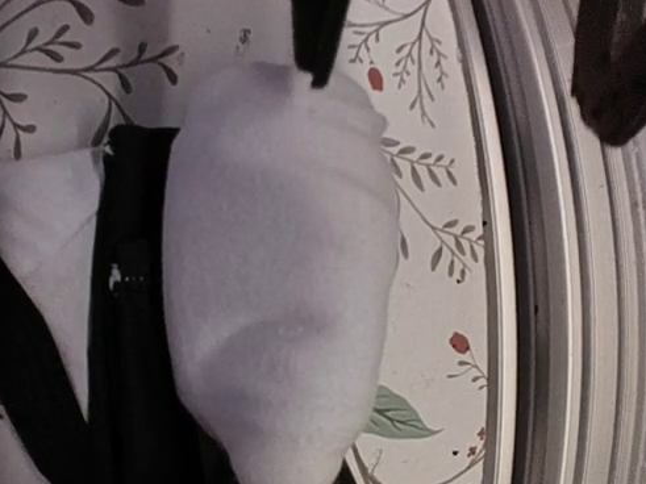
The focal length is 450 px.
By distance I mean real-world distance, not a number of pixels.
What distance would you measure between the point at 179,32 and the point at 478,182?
107mm

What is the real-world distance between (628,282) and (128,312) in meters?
0.20

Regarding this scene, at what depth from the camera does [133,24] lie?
0.359ft

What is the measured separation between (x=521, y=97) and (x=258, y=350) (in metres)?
0.17

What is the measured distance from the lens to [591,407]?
160 mm

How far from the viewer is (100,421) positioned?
92mm

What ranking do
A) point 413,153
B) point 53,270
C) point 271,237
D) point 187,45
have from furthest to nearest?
1. point 413,153
2. point 187,45
3. point 53,270
4. point 271,237

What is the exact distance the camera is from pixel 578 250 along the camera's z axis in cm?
16.4

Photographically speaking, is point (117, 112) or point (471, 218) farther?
point (471, 218)

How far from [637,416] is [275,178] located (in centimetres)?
21.4

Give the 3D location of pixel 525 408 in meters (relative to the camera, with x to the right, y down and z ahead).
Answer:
(0.087, 0.070, 0.168)

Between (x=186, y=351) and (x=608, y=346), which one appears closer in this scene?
(x=186, y=351)

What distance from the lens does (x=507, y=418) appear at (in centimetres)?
16.4

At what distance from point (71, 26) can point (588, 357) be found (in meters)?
0.22

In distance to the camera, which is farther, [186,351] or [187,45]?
[187,45]

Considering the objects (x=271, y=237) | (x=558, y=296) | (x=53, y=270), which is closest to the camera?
(x=271, y=237)

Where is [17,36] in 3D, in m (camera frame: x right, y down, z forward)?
(-0.085, -0.059, 0.096)

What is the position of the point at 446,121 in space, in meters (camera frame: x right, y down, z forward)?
(0.042, -0.040, 0.144)

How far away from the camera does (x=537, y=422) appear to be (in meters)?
0.17

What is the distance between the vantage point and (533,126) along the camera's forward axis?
17.1 cm

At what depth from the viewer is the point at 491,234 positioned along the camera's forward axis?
6.80 inches

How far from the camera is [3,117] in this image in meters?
0.09

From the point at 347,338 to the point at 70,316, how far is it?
68 mm
